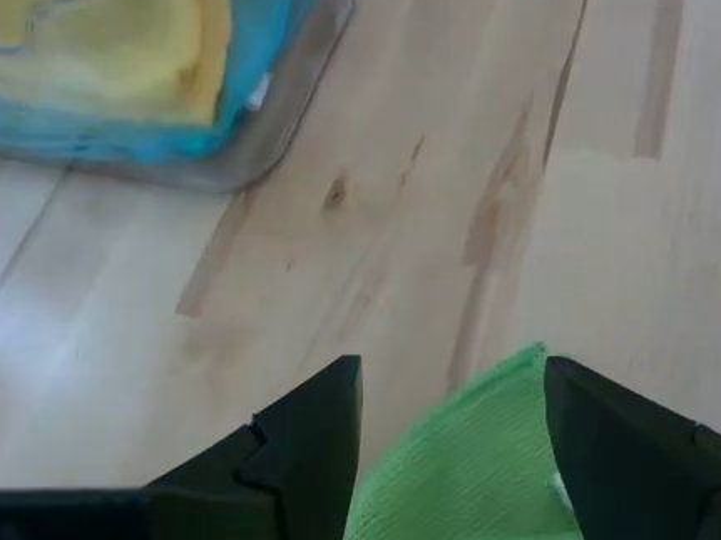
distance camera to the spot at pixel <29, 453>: 8.4 inches
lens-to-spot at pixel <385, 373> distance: 7.7 inches
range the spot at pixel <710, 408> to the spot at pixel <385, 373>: 4.3 inches
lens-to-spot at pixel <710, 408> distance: 6.5 inches
